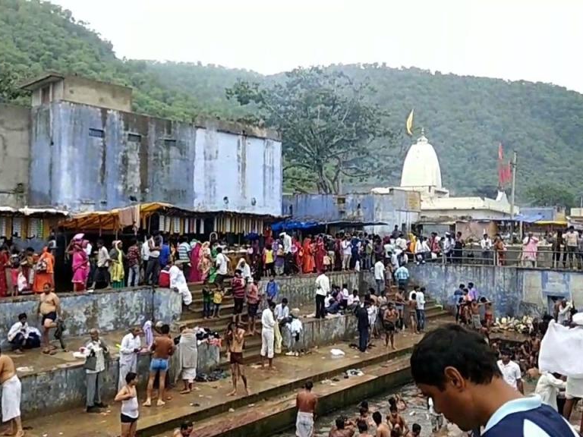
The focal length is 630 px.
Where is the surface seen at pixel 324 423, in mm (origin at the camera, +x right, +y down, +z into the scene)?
(717, 4489, 13744)

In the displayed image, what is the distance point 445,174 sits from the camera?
67.1m

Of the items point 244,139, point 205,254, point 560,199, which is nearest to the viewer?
point 205,254

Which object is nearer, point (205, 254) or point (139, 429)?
point (139, 429)

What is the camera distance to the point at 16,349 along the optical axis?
13108 millimetres

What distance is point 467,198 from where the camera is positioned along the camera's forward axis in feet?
124

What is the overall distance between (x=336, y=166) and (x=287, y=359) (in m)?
24.9

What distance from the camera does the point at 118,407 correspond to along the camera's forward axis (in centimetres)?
1226

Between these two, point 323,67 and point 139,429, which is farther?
point 323,67

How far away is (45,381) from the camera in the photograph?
11394mm

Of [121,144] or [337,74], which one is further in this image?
[337,74]

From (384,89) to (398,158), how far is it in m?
19.4

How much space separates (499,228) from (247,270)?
21.7 meters

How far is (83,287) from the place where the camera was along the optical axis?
1564 cm

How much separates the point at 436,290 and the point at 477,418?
25.5 meters

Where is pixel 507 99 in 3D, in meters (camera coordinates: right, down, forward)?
(26.91, -14.84, 79.71)

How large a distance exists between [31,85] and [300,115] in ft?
63.1

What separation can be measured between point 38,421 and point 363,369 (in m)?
8.96

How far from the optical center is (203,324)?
54.8ft

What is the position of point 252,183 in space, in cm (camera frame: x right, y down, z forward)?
(-170, -150, 2712)

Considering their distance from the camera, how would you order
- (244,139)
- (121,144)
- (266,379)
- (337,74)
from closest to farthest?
(266,379)
(121,144)
(244,139)
(337,74)

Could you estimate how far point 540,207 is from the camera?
1766 inches

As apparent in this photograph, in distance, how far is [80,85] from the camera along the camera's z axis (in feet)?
71.4
